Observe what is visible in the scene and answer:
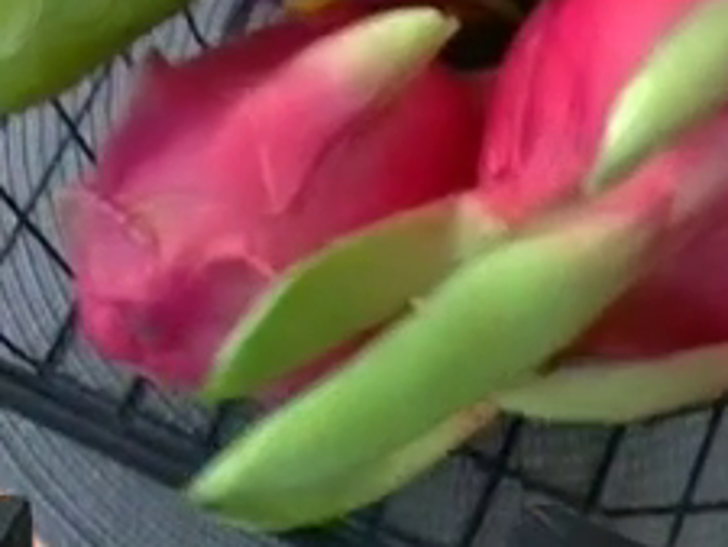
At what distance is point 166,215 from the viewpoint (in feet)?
0.721

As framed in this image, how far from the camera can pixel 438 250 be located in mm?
180

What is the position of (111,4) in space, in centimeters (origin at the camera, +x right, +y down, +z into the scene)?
(-5.2, -5.4, 21.3)

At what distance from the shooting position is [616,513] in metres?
0.288

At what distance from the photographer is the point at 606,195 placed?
0.558 feet

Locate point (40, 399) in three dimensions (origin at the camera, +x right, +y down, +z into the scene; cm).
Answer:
(-5.3, 2.1, 16.6)

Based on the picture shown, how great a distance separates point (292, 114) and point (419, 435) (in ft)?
0.301

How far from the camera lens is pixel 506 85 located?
0.219 meters

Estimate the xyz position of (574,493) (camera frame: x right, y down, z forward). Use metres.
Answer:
(0.055, 0.060, 0.290)

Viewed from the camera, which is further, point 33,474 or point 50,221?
point 50,221

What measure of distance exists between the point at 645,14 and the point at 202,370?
113 millimetres

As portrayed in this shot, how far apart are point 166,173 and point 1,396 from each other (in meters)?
0.074

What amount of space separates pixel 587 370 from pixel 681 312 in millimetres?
19

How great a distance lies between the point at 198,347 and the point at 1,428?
89 millimetres

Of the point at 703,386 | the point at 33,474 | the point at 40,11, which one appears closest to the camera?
the point at 703,386

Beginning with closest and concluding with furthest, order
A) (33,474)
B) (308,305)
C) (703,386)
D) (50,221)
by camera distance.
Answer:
(308,305) < (703,386) < (33,474) < (50,221)

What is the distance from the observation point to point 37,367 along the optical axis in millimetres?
286

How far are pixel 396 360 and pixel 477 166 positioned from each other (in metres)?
0.087

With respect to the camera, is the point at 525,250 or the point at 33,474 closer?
the point at 525,250

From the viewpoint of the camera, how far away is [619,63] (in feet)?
0.618

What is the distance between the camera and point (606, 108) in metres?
0.185

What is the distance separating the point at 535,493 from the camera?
29.0 cm

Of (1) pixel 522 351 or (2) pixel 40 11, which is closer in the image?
(1) pixel 522 351
